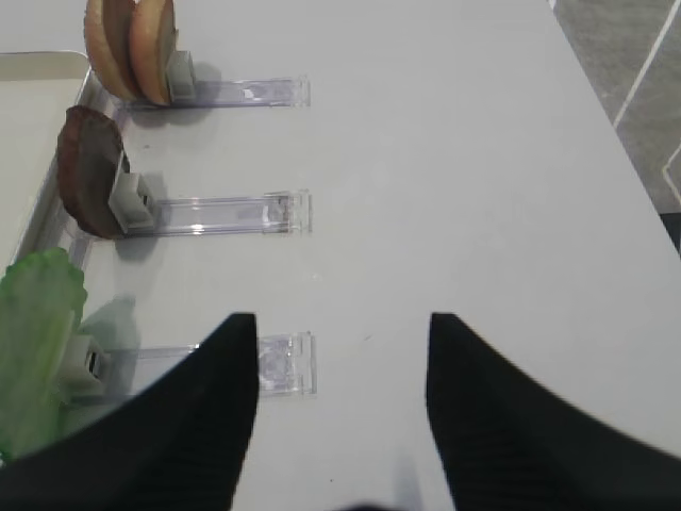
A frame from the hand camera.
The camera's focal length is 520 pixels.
### How should I move — left/right, up/down — so the gripper aims at the sesame bun halves at column 133, row 45?
16.4 centimetres to the left, then 5.8 centimetres up

### Along the approach axis only, how far from the fingertips to the lettuce leaf at column 38, row 342?
approximately 13.2 centimetres

### left or right of the gripper, the lettuce leaf at column 38, row 342?
left

### Camera view: the meat patty at column 92, row 171 left or right of the gripper?
left

